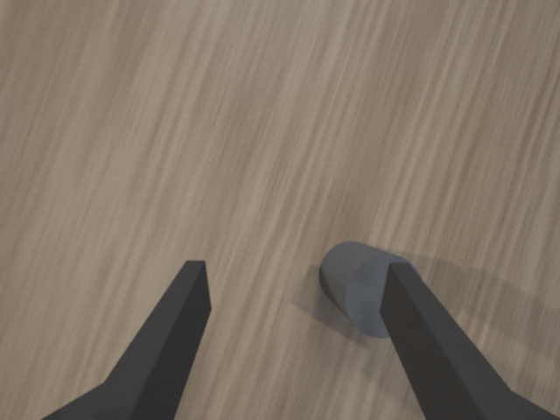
Compared with the fingertips, the cylinder at (358,283) sits off to the side by 2.6 cm to the right.
The approach-axis offset between the TCP and the cylinder at (358,283) is 1.0 cm.
The straight-line distance between the gripper tips and point (87,250) is 9.6 cm.
For a straight-on approach to point (225,113), shift the end effector 3.3 cm to the left and 5.5 cm up.
Measured in the wrist cam image, point (439,149)'s vertical distance from the end effector's aim line is 3.5 cm up.
The side offset from the fingertips to point (439,149) works out to 8.3 cm to the right.
Point (225,113) sits 12.7 cm from the camera.
To be level with point (439,149), the gripper must still advance 7.6 cm.
